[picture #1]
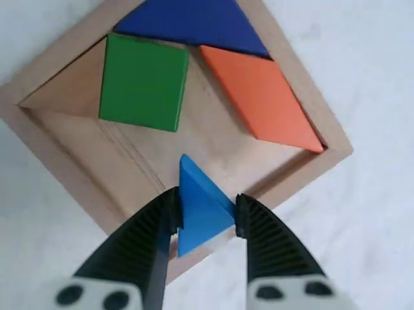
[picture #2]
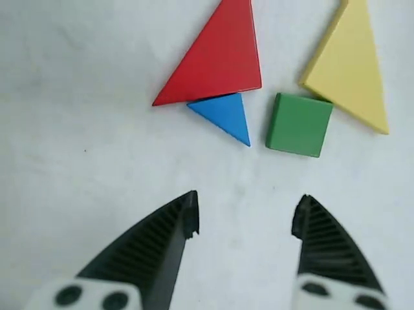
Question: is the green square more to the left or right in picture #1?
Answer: left

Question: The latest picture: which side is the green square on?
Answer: right

